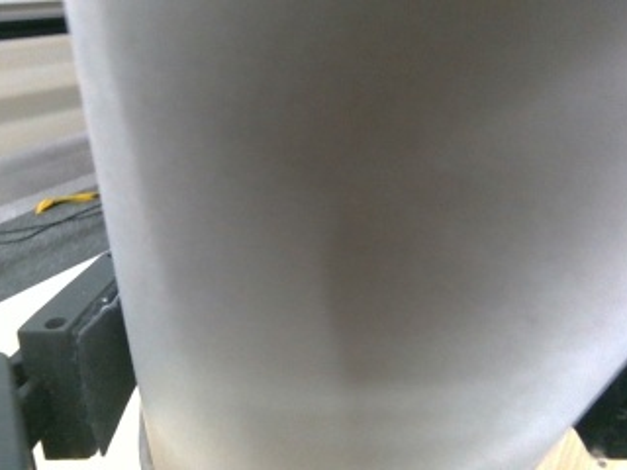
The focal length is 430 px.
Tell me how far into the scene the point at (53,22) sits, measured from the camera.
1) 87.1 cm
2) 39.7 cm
1)

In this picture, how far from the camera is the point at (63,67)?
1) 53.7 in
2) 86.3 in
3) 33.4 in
1)

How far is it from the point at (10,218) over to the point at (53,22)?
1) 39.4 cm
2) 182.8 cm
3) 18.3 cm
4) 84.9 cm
4)

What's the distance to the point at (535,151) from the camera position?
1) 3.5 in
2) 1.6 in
2)

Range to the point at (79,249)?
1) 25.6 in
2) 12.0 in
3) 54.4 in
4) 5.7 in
3)

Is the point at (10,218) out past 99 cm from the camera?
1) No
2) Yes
2)

